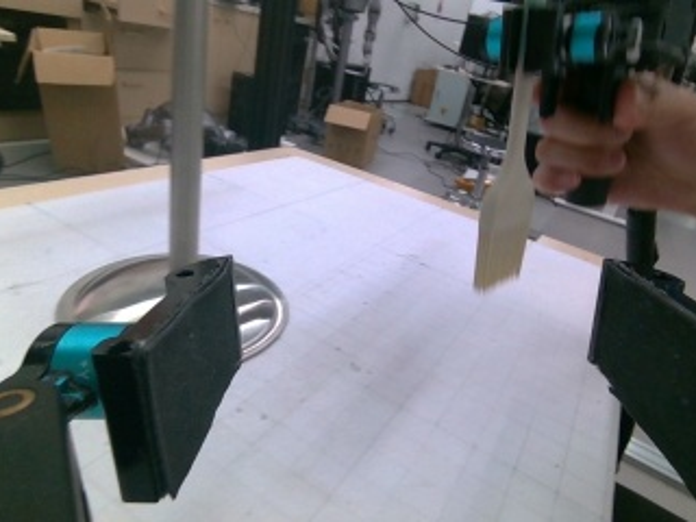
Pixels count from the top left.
**Question:** Estimate depth: point (242, 427). Give it in centimeters.
**Answer:** 25.1 centimeters

**Question:** farther from camera: point (281, 192) or point (577, 179)?
**Answer:** point (281, 192)

**Question:** How much distance lies between point (507, 366) and point (488, 314), point to point, in centimeters?
**Answer:** 7.2 centimeters

**Question:** Tell which is farther away: point (573, 442) or point (488, 314).
**Answer:** point (488, 314)

**Question:** Determine the distance from point (242, 427) to point (577, 179). Give it in centimeters.
**Answer:** 22.7 centimeters

**Question:** depth from camera for point (507, 366)
Give it in centimeters.
**Answer:** 34.1 centimeters

